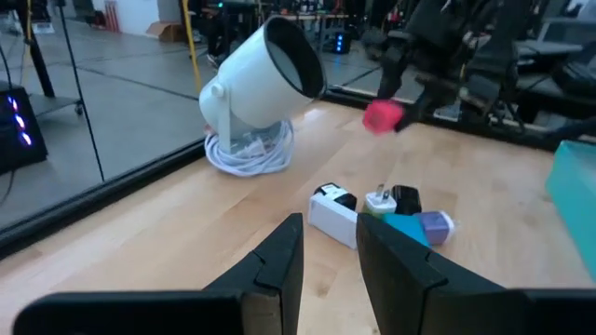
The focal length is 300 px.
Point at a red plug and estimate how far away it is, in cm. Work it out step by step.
Location: (384, 113)
Opposite edges: (367, 108), (397, 123)
Size in pixels = sqrt((397 - 367)^2 + (123 - 108)^2) = 34 px
Real size: about 4.1 cm
Distance from the camera = focal length * real size / size in pixels = 300 * 4.1 / 34 = 36.2 cm
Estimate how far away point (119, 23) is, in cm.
592.2
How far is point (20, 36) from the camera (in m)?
2.517
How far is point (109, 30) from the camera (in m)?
6.101
